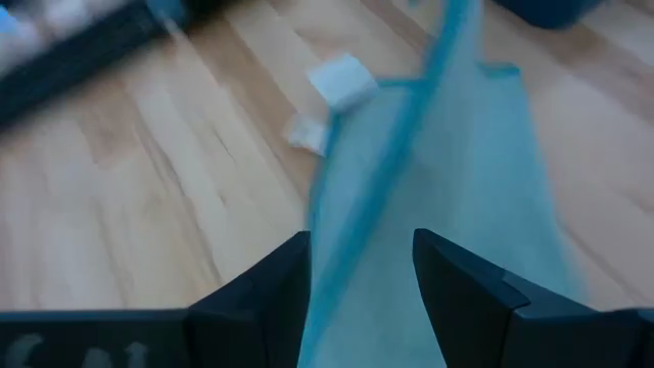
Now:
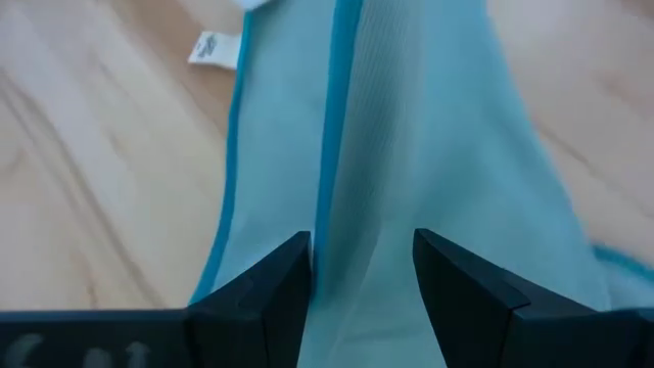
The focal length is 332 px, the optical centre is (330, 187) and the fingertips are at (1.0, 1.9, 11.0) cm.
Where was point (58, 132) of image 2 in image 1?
[182, 183]
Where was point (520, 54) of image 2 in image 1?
[558, 165]
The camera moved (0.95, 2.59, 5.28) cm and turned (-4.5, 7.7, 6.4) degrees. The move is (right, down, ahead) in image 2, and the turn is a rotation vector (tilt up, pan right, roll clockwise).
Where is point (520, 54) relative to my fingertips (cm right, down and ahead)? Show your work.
Match in image 1: (558, 165)
Lens distortion: small
Corrected for the turn = (558, 165) rotated by (4.5, -7.7, -6.4) degrees = (495, 120)
Shift in y = 120 - 54 = 66 px
Pixels from centre = 120 - 187 = -67 px
Depth = (focal length × move down - pixels from centre × move ahead) / shift = (332 × 2.59 - (-67) × 5.28) / 66 = (859.88 - (-353.76)) / 66 = 1213.64 / 66 = 18.4 cm
Right of the camera = (x - centre x) × depth / focal length = (520 - 330) × 18.4 / 332 = 10.5 cm
Down from the camera = (y - centre y) × depth / focal length = (54 - 187) × 18.4 / 332 = -7.4 cm
Offset = (right, down, depth) - fingertips = (10.5, -7.4, 18.4) - (1.0, 1.9, 11.0) = (9.5, -9.3, 7.4) cm
Would the fingertips close on that exact spot? no
